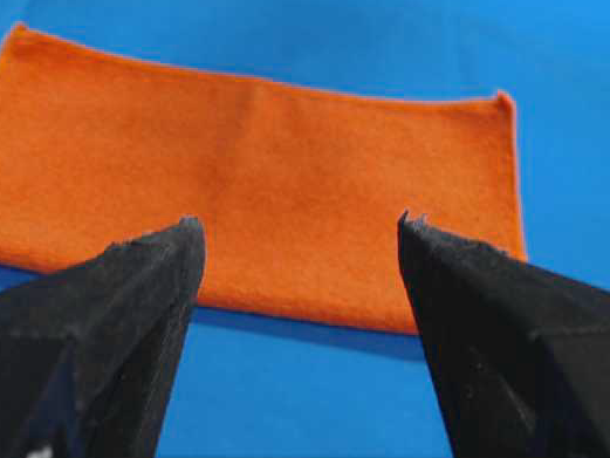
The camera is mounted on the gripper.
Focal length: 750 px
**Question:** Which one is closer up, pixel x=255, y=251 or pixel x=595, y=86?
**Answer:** Going with pixel x=255, y=251.

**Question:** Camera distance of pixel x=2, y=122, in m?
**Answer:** Its depth is about 0.396 m.

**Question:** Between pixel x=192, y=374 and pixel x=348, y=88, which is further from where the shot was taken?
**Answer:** Pixel x=348, y=88, by depth.

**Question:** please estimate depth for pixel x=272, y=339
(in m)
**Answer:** 0.349 m or so.

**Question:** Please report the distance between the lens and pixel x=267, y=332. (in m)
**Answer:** Around 0.351 m.

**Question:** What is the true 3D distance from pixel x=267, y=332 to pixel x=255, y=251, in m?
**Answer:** Somewhere around 0.039 m.

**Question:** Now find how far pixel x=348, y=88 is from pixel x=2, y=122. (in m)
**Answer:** Approximately 0.201 m.

